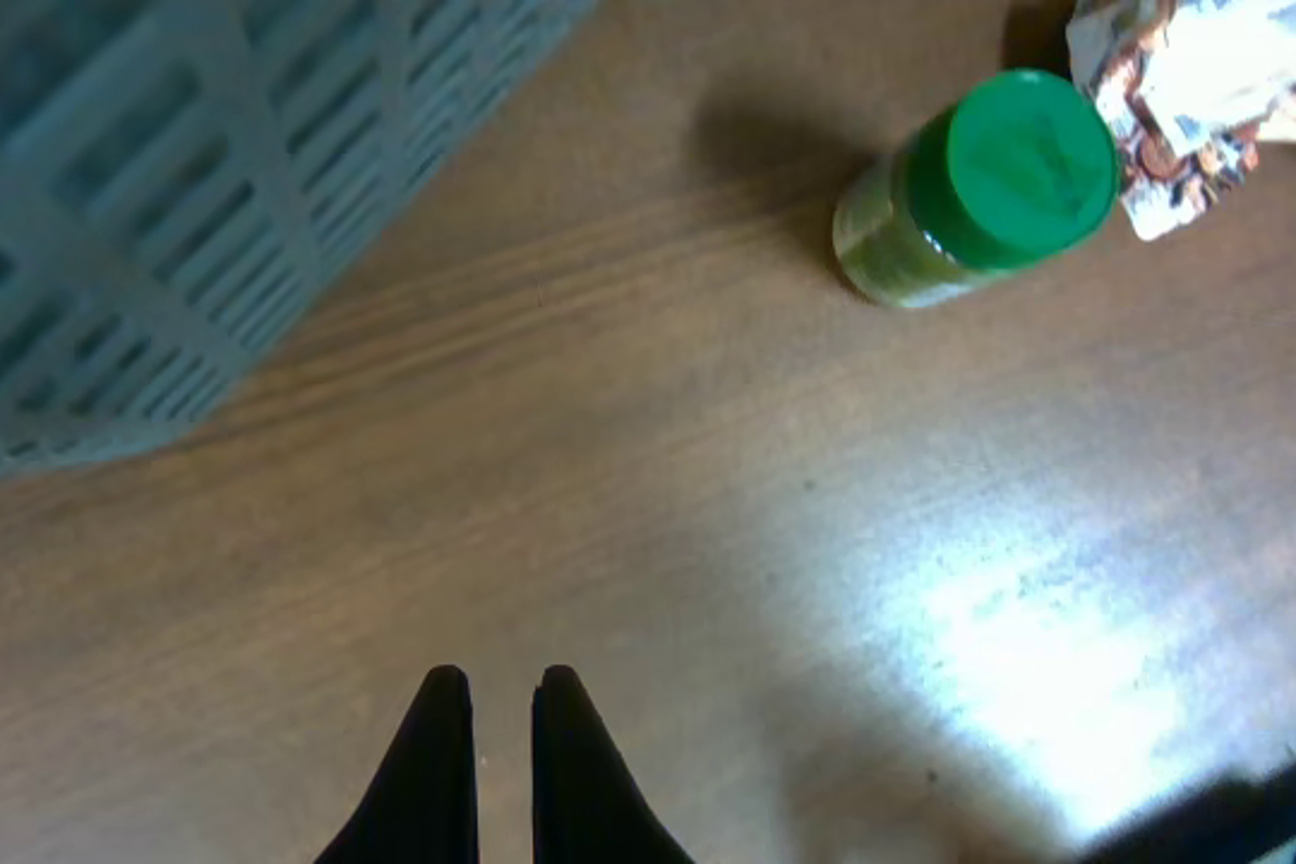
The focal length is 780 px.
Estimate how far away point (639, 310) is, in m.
0.335
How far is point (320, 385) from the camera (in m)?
0.317
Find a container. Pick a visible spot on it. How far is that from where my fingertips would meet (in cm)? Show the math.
Where the fingertips would meet: at (529, 709), depth ≈ 9.5 cm
Container: at (992, 193), depth ≈ 26.5 cm
Ahead = object depth - fingertip depth = 26.5 - 9.5 = 17.0 cm
Right of the fingertips ≈ 15.7 cm
Down from the fingertips ≈ -11.6 cm
Total distance = √(ahead² + right² + down²) = √(17.0² + 15.7² + (-11.6)²) = 25.9 cm
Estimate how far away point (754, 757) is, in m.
0.324
